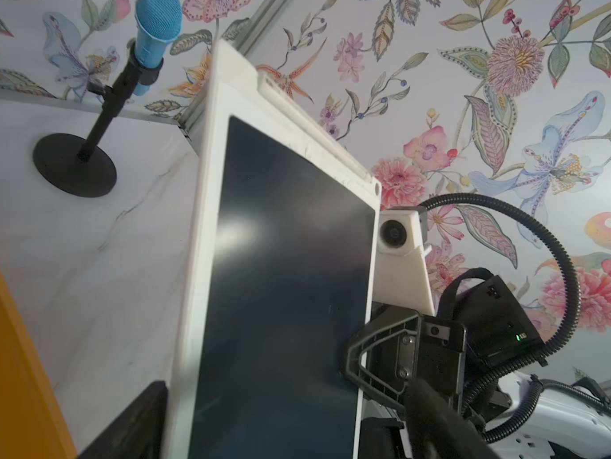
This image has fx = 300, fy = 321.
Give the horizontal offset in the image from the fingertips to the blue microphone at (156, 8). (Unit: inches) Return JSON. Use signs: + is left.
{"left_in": 5.5}
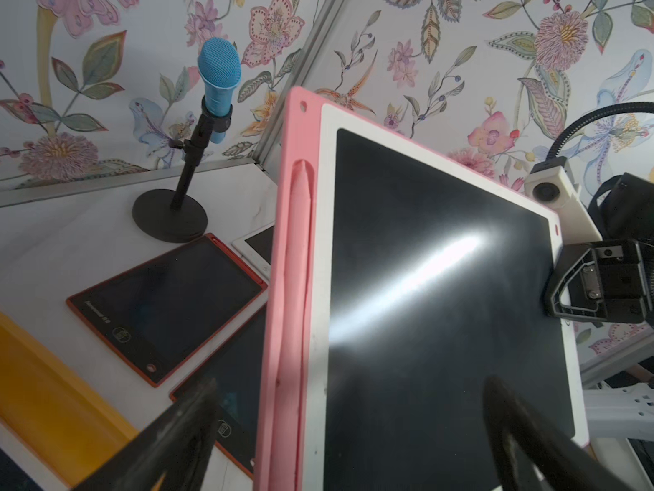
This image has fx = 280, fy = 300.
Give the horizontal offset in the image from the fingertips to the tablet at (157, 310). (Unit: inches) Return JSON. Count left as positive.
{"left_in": 10.2}
